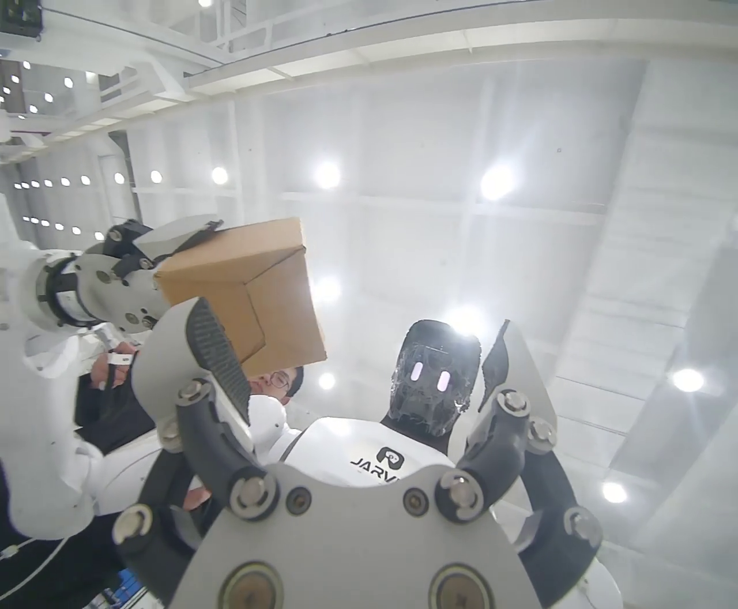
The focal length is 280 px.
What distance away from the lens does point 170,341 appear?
0.082m

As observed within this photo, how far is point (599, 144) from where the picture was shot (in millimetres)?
3056

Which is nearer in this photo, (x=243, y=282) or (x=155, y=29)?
(x=243, y=282)

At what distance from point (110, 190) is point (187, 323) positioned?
868.9cm

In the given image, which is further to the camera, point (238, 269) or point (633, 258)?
point (633, 258)

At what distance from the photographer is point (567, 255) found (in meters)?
3.544

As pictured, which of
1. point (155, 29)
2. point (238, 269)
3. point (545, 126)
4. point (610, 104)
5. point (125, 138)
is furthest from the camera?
point (125, 138)

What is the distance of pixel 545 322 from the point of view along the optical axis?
3871 millimetres

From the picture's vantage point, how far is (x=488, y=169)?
3.849m

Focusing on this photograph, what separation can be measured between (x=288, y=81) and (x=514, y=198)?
4.400 meters

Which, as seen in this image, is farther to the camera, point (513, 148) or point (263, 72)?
point (263, 72)

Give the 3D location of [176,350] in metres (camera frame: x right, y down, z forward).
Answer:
(-0.055, 0.013, 0.080)

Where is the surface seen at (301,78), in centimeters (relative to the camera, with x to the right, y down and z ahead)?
(-102.5, -403.6, 465.7)

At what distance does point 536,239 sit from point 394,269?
2.068m

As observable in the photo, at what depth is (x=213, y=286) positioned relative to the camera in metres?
0.152

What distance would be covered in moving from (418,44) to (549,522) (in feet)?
15.925

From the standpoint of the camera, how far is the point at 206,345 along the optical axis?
8.8cm

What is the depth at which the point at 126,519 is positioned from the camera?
0.198ft

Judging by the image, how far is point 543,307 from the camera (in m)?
3.827

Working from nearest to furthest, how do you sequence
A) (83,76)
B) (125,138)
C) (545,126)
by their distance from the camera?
(545,126) → (83,76) → (125,138)

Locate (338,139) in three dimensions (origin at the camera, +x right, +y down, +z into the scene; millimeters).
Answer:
(-377, -2892, 4669)

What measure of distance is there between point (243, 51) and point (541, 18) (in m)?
4.621
